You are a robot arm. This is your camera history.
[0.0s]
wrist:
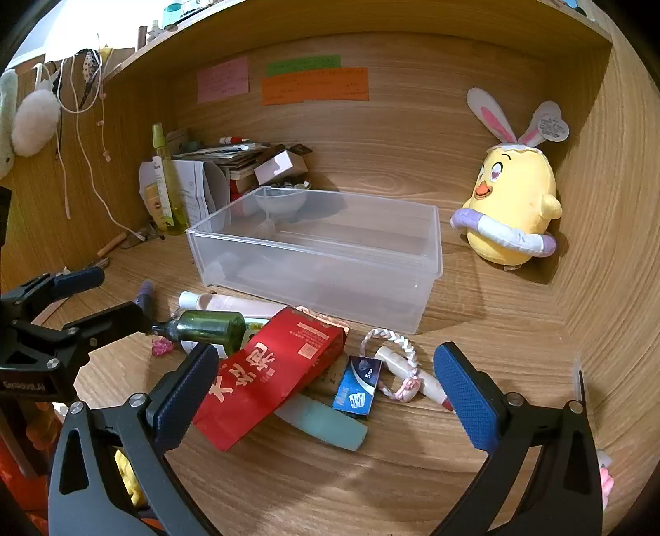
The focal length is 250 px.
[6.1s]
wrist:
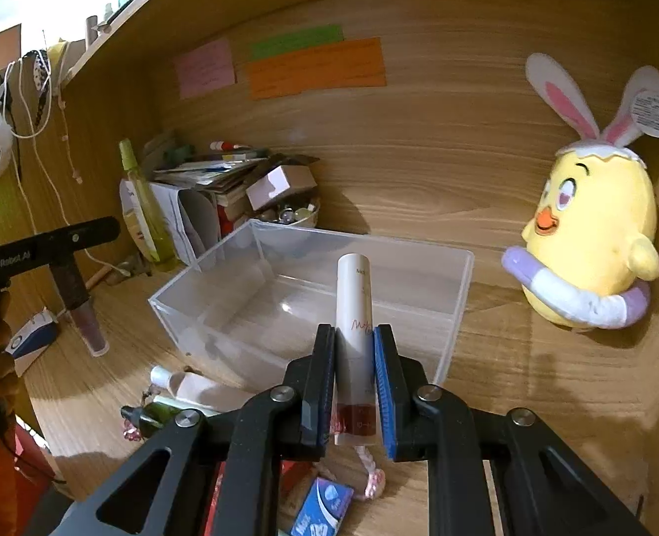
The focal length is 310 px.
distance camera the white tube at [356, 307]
124 mm.

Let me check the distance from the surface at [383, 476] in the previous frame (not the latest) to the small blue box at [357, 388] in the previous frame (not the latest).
70 mm.

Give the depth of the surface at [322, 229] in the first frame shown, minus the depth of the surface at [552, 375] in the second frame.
170 mm.

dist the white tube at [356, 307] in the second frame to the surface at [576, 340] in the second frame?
258 mm.

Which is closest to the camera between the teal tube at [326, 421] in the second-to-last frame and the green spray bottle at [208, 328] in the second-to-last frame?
The teal tube.

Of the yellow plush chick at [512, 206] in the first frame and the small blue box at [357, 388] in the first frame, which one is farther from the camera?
The yellow plush chick.

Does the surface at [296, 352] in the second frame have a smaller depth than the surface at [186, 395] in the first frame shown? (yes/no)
No.

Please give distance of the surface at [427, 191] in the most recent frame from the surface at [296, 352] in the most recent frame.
255 mm.

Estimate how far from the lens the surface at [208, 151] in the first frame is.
388 mm.

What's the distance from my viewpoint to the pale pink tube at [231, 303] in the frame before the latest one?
253 mm.

